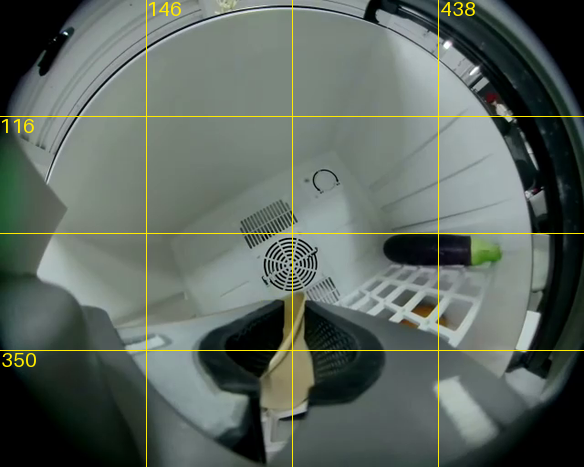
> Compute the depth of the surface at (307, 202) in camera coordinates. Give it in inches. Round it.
I'd estimate 9 inches.
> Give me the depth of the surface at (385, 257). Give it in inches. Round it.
8 inches.
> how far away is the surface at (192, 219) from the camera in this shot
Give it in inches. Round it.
Depth: 8 inches.
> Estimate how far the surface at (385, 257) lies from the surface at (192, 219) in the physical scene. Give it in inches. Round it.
That's roughly 13 inches.
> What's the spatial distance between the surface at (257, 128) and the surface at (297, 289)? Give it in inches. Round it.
Around 8 inches, point to point.
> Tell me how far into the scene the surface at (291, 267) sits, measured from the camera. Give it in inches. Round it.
8 inches, roughly.
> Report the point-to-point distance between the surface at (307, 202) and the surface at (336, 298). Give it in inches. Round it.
I'd say 6 inches.
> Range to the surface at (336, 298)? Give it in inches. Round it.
Depth: 8 inches.
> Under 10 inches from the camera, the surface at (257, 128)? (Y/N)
Y
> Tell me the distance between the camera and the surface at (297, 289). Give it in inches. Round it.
Depth: 8 inches.
